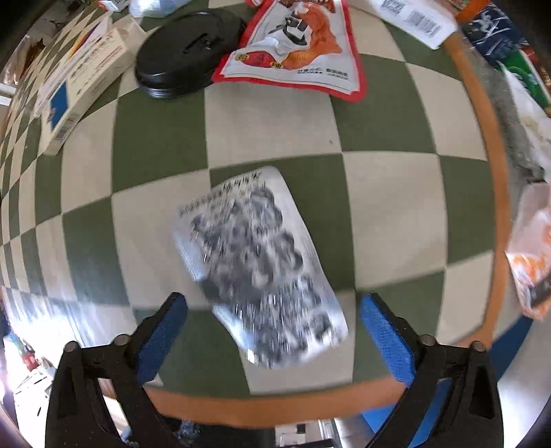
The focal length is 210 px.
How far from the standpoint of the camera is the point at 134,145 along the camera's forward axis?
11.4 centimetres

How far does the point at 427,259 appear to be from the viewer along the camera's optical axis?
120mm

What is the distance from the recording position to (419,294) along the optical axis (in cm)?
12.3

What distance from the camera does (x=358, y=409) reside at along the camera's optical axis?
0.137 m

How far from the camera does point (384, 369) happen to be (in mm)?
132

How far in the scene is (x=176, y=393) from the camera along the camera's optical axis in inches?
5.46

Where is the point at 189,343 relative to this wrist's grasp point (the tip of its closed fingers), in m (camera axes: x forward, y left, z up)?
(0.002, 0.062, -0.040)

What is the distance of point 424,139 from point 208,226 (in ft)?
0.515

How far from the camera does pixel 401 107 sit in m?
0.109

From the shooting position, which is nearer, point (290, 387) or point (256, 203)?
point (256, 203)

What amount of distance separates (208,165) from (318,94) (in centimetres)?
8.2

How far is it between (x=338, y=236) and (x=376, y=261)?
31mm

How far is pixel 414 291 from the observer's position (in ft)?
0.404

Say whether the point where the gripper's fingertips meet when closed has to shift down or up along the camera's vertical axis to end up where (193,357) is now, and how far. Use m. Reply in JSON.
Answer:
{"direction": "down", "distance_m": 0.054}

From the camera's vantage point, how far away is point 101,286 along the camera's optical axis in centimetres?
12.7

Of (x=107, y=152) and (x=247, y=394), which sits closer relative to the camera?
(x=107, y=152)

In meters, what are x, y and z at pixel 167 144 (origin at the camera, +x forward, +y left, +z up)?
(0.114, 0.067, 0.058)

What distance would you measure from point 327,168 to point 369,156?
0.029 metres

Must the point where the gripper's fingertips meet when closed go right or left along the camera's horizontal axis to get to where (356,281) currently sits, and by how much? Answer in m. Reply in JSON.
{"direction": "right", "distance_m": 0.050}

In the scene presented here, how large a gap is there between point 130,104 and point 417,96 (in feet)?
0.721

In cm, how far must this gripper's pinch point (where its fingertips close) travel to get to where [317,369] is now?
6.8

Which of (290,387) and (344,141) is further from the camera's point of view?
(290,387)

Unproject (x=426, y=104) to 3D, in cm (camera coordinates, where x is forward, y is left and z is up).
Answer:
(10.7, -11.7, 10.2)

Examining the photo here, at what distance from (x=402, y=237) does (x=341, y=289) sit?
0.052 metres

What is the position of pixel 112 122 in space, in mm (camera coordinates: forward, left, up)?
(112, 127, 90)
